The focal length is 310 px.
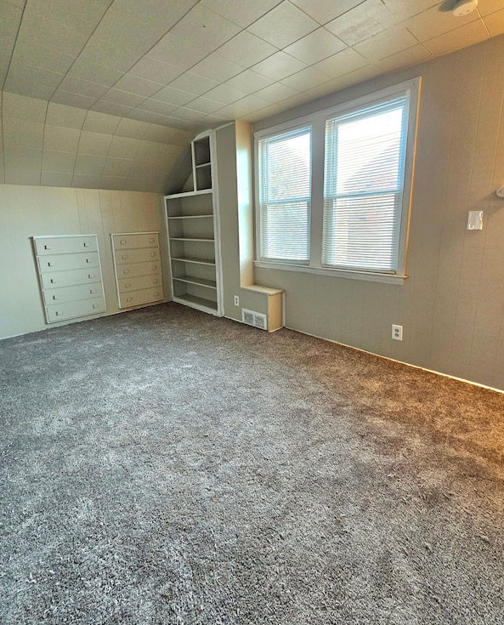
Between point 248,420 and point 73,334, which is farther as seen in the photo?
point 73,334

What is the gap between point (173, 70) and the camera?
229 centimetres

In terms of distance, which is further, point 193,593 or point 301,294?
point 301,294

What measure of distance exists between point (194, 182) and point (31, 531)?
3.92m

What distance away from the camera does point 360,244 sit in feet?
9.37

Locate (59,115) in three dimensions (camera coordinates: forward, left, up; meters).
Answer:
(2.97, 1.85, 1.91)

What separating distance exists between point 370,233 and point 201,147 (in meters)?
2.67

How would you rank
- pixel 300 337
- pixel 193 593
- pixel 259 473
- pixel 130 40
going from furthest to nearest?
pixel 300 337, pixel 130 40, pixel 259 473, pixel 193 593

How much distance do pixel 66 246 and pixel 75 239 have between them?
14 centimetres

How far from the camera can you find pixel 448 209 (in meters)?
2.29

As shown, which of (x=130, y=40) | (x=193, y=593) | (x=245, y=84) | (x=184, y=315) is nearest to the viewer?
(x=193, y=593)

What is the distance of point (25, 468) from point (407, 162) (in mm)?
3238

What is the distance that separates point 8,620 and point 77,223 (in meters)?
4.07

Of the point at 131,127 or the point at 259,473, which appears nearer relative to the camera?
the point at 259,473

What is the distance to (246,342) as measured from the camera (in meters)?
3.37

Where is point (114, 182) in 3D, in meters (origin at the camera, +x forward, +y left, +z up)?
(4.21, 1.87, 1.78)

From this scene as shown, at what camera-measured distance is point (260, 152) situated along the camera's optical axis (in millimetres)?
3549

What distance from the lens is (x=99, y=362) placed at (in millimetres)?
2975

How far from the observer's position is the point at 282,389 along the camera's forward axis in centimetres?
241

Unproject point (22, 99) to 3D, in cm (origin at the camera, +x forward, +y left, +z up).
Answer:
(269, 200, 186)

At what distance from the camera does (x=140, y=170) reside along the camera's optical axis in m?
4.21

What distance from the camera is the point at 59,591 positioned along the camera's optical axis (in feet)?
3.63

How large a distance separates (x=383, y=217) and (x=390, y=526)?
2.24m
